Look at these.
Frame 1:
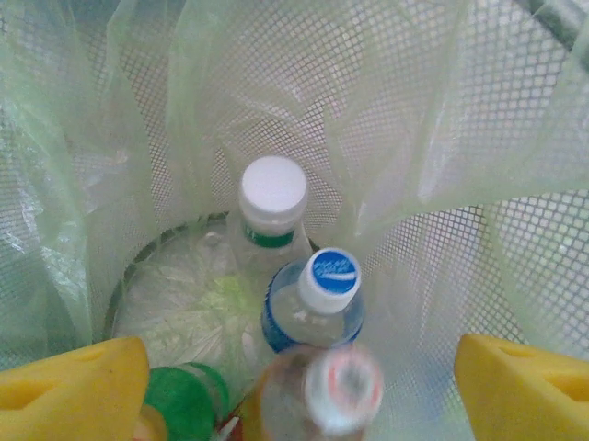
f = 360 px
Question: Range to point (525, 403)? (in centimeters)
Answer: roughly 6.6 cm

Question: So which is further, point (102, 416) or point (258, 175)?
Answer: point (258, 175)

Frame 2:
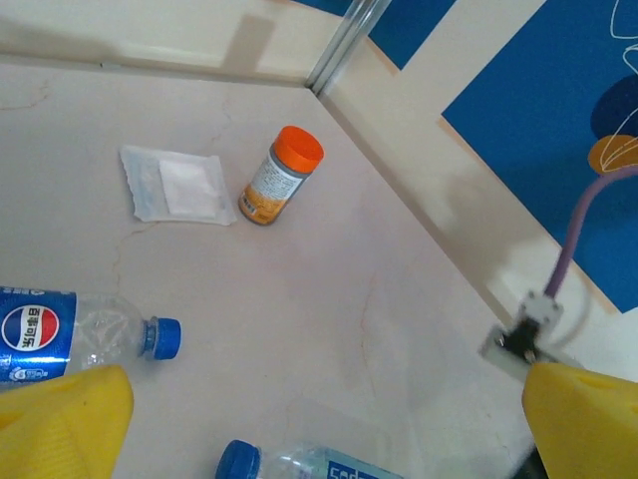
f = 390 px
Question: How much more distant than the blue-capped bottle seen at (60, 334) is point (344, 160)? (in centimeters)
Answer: roughly 42.7 cm

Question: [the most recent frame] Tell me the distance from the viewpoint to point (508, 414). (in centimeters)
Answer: roughly 49.2 cm

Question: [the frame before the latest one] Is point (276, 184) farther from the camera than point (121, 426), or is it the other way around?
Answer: point (276, 184)

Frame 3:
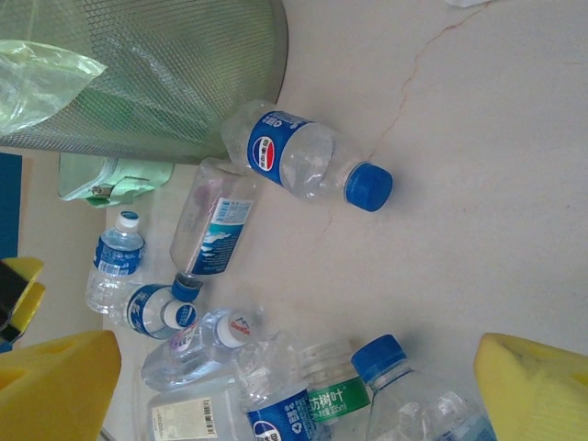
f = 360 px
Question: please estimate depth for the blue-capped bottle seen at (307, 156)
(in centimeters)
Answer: roughly 24.9 cm

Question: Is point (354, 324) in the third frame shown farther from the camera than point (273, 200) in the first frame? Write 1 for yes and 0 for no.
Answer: 1

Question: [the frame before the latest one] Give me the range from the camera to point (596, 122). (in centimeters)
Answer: roughly 54.4 cm

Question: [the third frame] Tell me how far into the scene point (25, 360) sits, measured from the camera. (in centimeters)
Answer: roughly 7.4 cm

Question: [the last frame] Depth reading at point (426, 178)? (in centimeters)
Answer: roughly 24.4 cm

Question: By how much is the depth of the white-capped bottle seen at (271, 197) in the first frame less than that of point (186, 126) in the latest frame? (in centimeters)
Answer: 12.0 cm

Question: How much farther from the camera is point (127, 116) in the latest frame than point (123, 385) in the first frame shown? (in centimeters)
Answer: 19.6 cm

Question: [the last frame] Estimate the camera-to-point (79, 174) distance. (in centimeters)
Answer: roughly 51.5 cm

